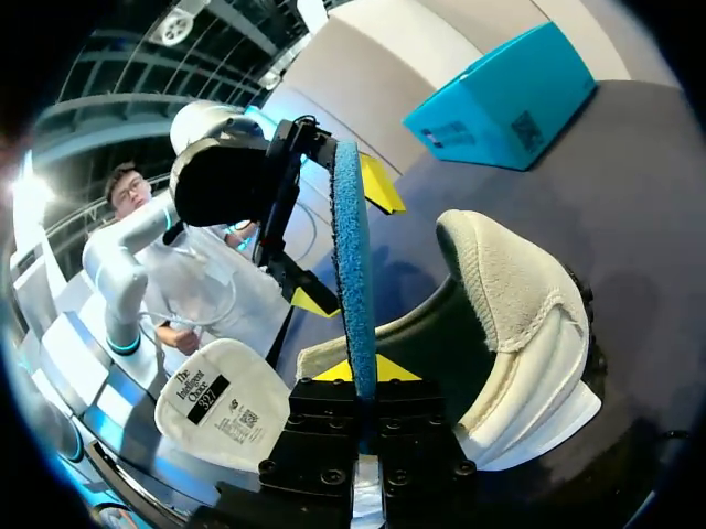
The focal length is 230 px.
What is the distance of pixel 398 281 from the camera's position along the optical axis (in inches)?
13.01

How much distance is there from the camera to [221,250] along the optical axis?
0.75 m

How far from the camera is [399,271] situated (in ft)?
1.14

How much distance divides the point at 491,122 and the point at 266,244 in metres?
0.28

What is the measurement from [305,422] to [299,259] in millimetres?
2389

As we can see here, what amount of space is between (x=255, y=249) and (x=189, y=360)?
12.6 centimetres

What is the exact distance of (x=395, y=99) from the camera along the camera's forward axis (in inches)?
50.86

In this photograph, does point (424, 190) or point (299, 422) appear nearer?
point (299, 422)

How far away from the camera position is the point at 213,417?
3.47 inches

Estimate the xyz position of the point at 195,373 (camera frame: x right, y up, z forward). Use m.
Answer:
(-0.096, -0.057, 0.094)

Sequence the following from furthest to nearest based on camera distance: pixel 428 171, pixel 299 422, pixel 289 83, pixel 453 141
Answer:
pixel 289 83
pixel 428 171
pixel 453 141
pixel 299 422

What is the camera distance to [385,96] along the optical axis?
1.29 meters

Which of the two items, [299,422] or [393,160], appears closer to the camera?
[299,422]

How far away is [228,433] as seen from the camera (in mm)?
88

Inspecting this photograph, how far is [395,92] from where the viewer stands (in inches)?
48.87

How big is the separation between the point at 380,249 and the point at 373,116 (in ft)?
4.80

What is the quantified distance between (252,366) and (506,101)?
35.4 centimetres

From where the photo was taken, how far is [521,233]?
0.19 metres

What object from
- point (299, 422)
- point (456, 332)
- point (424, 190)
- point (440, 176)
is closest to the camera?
point (299, 422)

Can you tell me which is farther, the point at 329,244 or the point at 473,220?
the point at 329,244

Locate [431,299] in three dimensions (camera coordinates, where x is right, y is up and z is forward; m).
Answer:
(0.030, -0.013, 0.106)

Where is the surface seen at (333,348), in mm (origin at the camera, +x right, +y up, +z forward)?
(-17, -39, 111)

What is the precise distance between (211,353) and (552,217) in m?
0.28
